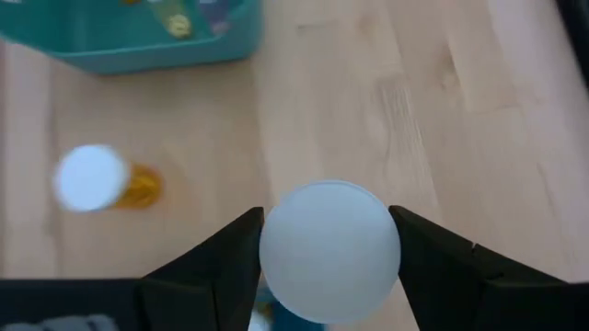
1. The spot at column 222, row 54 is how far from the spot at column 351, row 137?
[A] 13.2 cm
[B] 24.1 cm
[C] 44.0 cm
[A] 13.2 cm
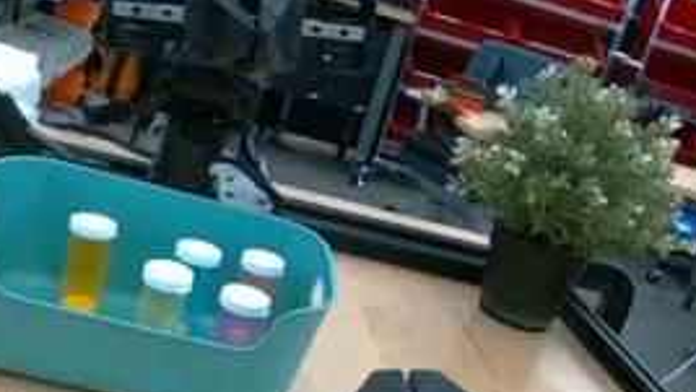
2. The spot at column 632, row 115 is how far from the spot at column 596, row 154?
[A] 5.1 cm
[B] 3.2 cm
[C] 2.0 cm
[A] 5.1 cm
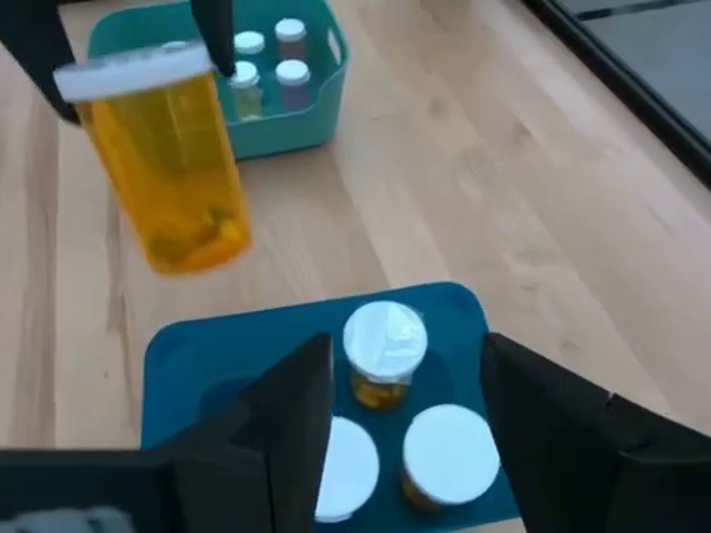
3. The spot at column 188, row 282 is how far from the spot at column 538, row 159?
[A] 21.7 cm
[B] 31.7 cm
[B] 31.7 cm
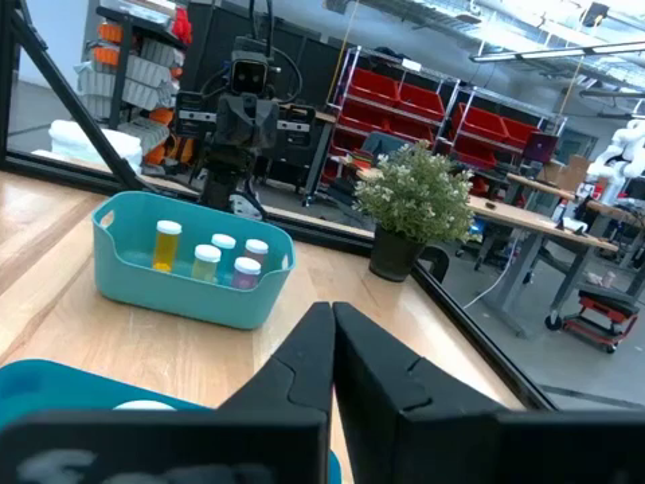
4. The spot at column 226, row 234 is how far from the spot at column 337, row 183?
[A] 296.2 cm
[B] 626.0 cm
[A] 296.2 cm
